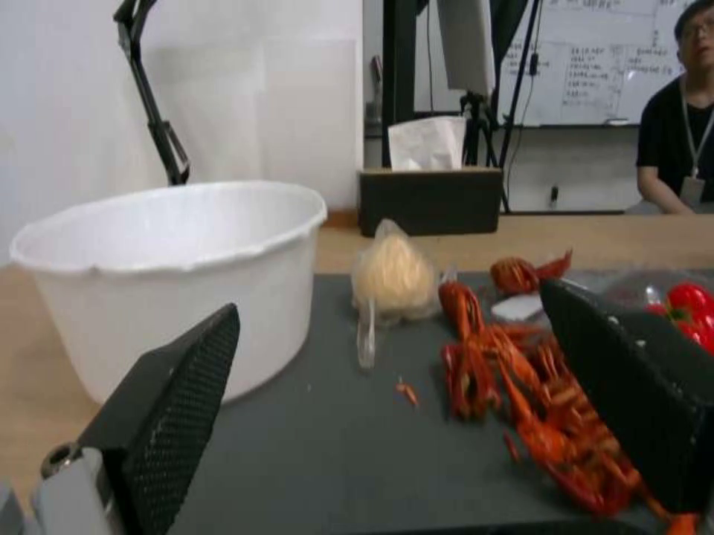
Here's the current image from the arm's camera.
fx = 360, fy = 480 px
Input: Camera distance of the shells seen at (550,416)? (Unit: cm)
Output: The distance from the camera to the shells seen at (550,416) is 22.1 cm.
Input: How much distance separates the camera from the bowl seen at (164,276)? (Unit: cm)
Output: The estimated depth of the bowl seen at (164,276) from the camera is 20.0 cm.
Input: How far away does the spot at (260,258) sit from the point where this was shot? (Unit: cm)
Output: The distance between the lens and the spot at (260,258) is 22.5 cm.
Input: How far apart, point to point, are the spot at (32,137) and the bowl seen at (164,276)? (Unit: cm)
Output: From the spot at (32,137) to the bowl seen at (164,276) it is 67.2 cm.
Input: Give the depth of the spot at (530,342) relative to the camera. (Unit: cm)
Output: The spot at (530,342) has a depth from the camera of 28.1 cm.
